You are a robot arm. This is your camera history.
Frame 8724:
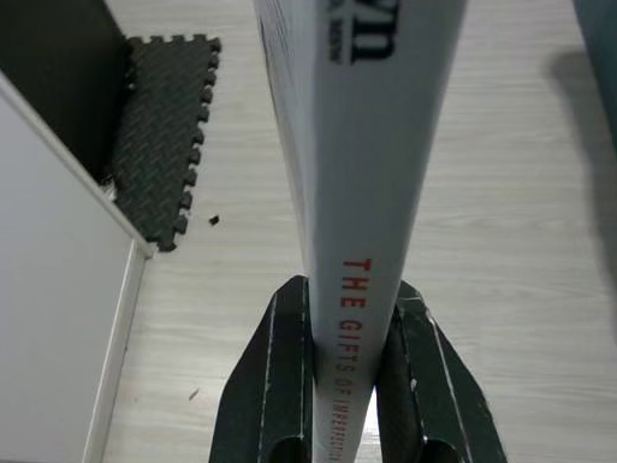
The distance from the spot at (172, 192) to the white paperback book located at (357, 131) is 0.96m.
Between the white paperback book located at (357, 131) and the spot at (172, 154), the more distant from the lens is the spot at (172, 154).
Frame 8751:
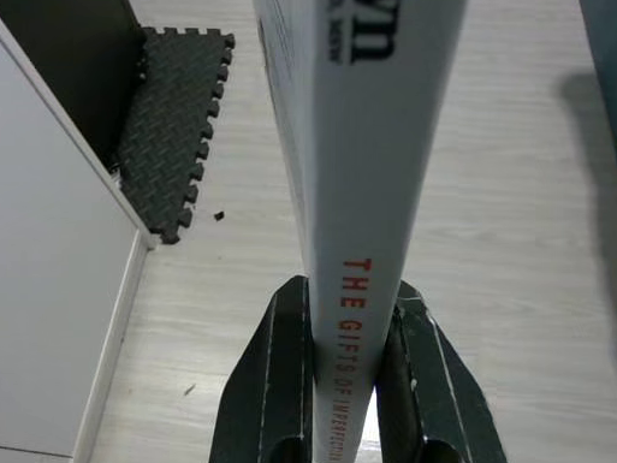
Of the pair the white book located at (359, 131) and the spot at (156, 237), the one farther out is the spot at (156, 237).
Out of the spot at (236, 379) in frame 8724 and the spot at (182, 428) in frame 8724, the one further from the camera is the spot at (182, 428) in frame 8724.
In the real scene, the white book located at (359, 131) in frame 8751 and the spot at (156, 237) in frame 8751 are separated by 0.91m, point to point.
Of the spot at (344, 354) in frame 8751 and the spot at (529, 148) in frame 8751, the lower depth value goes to the spot at (344, 354) in frame 8751.
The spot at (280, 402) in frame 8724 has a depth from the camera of 0.07m.
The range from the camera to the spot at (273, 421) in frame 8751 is 0.06m.
